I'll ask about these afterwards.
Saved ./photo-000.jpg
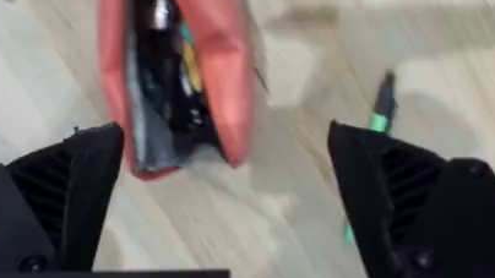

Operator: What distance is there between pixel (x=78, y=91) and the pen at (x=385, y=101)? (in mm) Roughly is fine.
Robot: ~254 mm
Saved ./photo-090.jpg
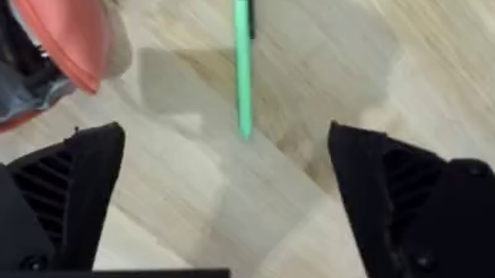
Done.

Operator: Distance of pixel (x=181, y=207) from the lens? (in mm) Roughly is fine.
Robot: Somewhere near 395 mm.
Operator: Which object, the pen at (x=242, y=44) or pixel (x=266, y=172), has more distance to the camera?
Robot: Pixel (x=266, y=172) is deeper.
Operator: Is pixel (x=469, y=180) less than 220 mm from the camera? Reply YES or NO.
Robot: YES.
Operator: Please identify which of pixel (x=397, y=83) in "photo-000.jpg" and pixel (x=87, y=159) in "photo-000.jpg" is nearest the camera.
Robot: It's pixel (x=87, y=159) in "photo-000.jpg".
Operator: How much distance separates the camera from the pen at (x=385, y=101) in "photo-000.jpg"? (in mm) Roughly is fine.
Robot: It's 351 mm away.
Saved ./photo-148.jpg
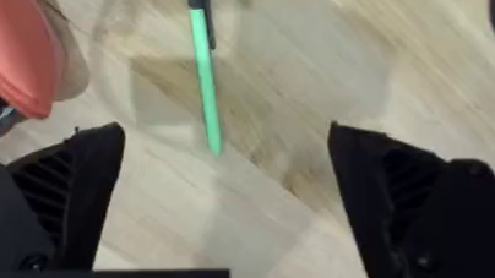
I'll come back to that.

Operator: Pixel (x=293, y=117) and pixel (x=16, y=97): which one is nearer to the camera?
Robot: The nearer one is pixel (x=16, y=97).
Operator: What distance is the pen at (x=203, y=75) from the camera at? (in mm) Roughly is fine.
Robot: Around 323 mm.
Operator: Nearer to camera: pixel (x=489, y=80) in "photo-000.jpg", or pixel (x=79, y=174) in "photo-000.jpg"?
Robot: Pixel (x=79, y=174) in "photo-000.jpg" is closest.
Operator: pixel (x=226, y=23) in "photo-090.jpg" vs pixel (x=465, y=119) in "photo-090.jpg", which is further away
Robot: Farther: pixel (x=465, y=119) in "photo-090.jpg"
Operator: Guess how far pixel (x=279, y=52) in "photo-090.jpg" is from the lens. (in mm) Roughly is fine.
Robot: Pixel (x=279, y=52) in "photo-090.jpg" sits about 346 mm away.
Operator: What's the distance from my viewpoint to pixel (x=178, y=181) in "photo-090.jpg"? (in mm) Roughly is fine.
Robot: That's 385 mm.
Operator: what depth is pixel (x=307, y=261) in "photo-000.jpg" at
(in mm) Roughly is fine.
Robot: 398 mm from the camera.
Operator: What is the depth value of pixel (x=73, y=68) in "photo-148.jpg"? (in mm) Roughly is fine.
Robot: It's about 318 mm away.
